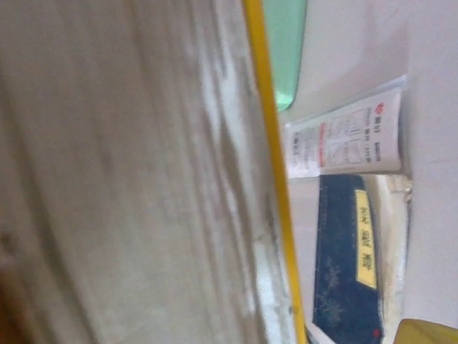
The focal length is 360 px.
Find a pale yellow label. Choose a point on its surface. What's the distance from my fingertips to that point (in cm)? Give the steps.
Where the fingertips would meet: pixel (216, 334), depth ~ 9.4 cm
Pale yellow label: pixel (365, 236), depth ~ 33.9 cm
Ahead = object depth - fingertip depth = 33.9 - 9.4 = 24.5 cm
Right of the fingertips ~ 14.7 cm
Down from the fingertips ~ -0.5 cm
Straight-line distance = sqrt(ahead**2 + right**2 + down**2) = sqrt(24.5**2 + 14.7**2 + (-0.5)**2) = 28.6 cm
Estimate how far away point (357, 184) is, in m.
0.346
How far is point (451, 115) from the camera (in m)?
0.273
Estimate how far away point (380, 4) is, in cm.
35.0
